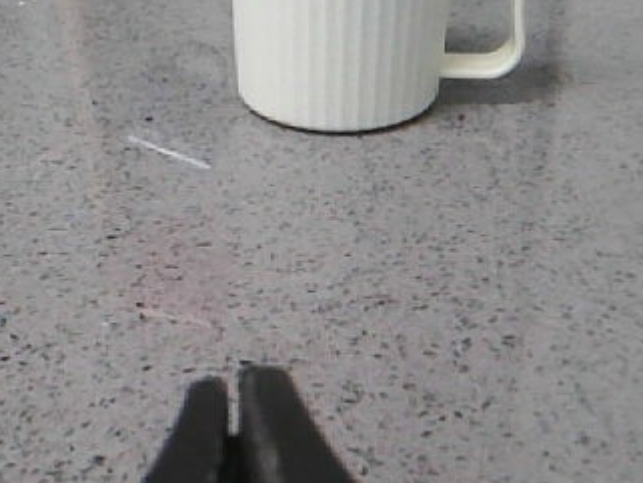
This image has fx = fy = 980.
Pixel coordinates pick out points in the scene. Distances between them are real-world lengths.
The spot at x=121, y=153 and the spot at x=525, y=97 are 15.3 cm apart.
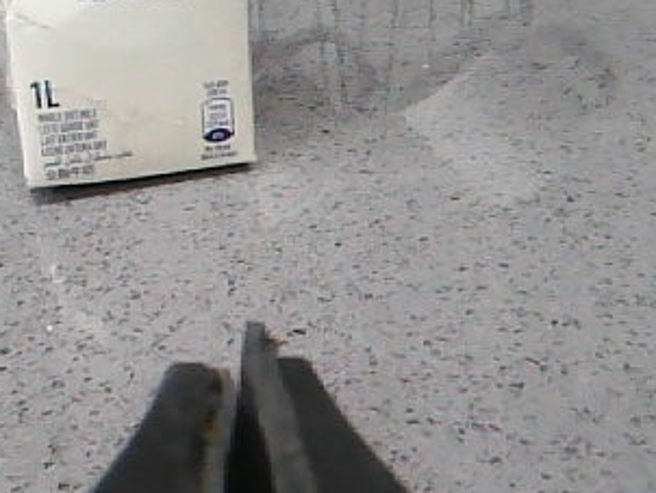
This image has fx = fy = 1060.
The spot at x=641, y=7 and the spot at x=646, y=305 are 24.5 cm apart.
